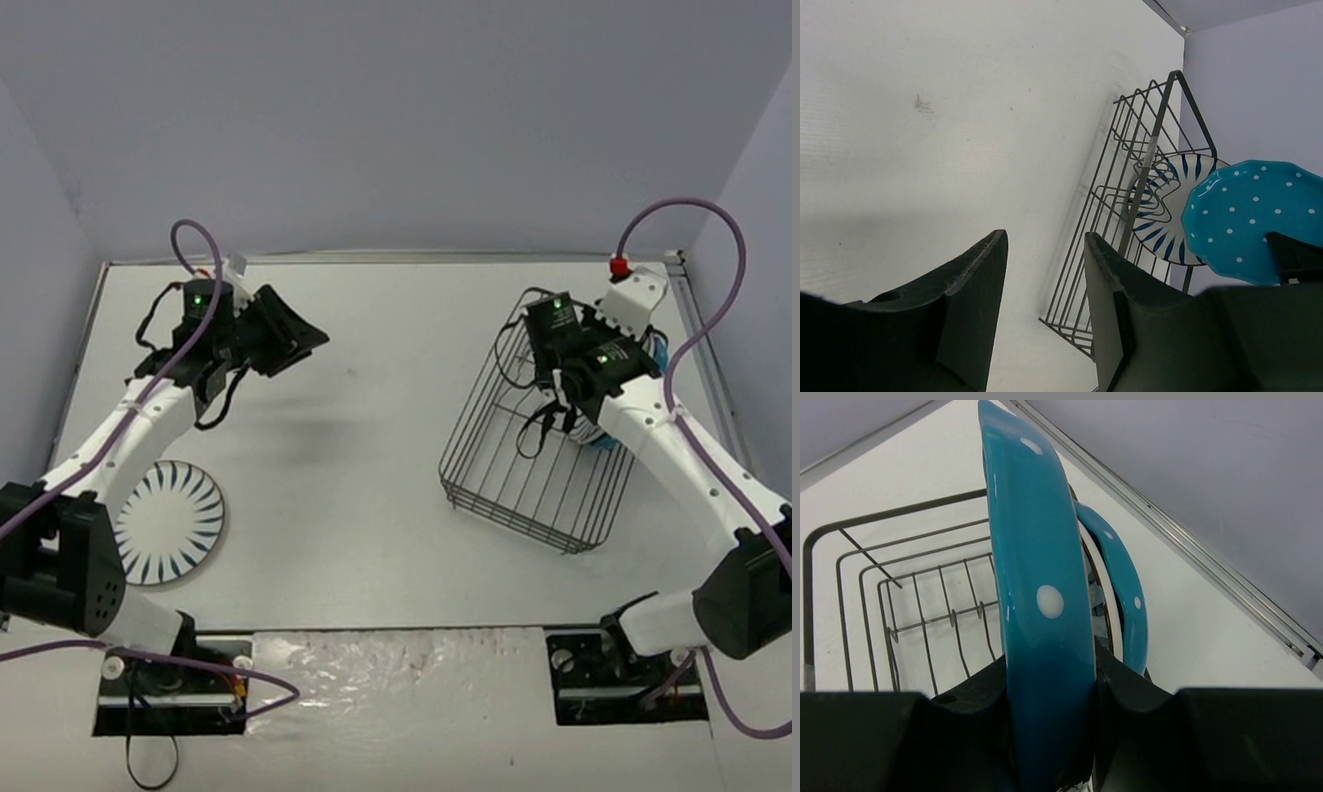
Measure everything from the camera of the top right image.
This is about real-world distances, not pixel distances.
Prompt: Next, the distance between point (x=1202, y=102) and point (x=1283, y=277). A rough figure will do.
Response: Approximately 0.54 m

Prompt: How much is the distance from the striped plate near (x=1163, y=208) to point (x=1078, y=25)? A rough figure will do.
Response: Approximately 0.32 m

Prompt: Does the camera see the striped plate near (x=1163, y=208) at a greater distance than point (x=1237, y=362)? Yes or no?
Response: Yes

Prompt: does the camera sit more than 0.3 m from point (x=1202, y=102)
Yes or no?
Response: Yes

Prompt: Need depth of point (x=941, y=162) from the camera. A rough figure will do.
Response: Approximately 0.31 m

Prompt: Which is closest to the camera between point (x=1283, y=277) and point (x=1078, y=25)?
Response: Point (x=1283, y=277)

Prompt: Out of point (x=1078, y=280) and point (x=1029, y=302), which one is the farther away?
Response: Point (x=1078, y=280)

